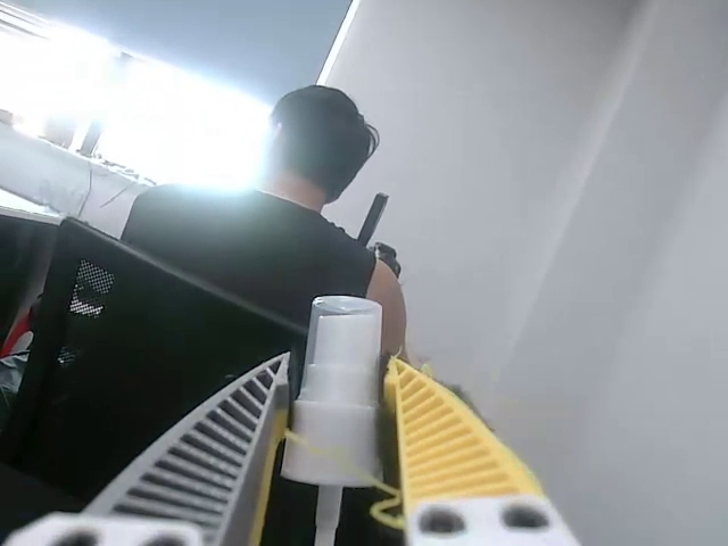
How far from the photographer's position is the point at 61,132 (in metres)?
2.082

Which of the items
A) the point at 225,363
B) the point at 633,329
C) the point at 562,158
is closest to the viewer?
the point at 225,363

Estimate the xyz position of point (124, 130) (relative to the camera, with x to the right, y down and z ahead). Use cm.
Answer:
(-89.5, -54.2, 205.5)

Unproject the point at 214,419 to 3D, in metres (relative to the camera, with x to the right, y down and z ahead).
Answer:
(-0.026, 0.029, 0.101)

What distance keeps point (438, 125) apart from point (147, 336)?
155.0 centimetres

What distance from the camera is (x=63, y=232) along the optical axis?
55.8 centimetres

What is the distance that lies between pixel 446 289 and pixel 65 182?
1.495 metres

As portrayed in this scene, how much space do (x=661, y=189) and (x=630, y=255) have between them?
210 mm

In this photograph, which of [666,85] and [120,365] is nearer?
[120,365]

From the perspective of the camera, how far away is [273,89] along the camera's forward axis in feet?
6.548

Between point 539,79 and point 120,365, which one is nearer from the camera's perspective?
point 120,365

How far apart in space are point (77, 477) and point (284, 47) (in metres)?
1.780

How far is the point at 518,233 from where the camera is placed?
1.824 m

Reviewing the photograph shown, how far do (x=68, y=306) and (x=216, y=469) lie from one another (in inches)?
22.42

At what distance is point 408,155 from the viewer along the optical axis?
1901 millimetres

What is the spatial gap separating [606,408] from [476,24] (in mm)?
1398

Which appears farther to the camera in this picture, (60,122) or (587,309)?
(60,122)

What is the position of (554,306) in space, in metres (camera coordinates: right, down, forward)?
(0.651, 0.126, 1.655)

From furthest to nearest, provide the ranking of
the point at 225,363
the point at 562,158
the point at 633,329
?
the point at 562,158 → the point at 633,329 → the point at 225,363

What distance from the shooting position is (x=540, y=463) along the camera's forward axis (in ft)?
4.793

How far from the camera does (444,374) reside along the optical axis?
1.812 metres

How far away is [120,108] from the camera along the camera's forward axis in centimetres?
207.2

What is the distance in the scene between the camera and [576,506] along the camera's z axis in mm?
1293
